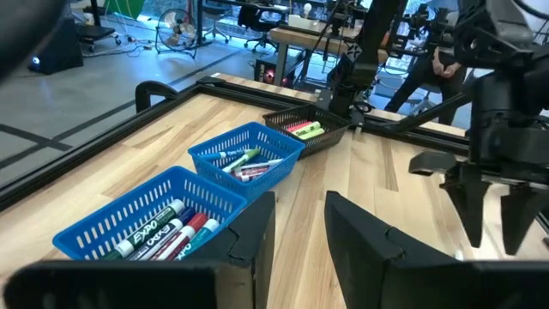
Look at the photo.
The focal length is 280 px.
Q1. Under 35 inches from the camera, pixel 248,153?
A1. Yep.

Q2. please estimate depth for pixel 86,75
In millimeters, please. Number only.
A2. 2971

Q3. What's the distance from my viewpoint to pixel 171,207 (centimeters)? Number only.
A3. 34.5

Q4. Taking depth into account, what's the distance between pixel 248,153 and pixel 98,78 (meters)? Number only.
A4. 3.206

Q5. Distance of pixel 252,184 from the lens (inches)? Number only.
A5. 13.9

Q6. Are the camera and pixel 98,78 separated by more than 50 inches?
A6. Yep.

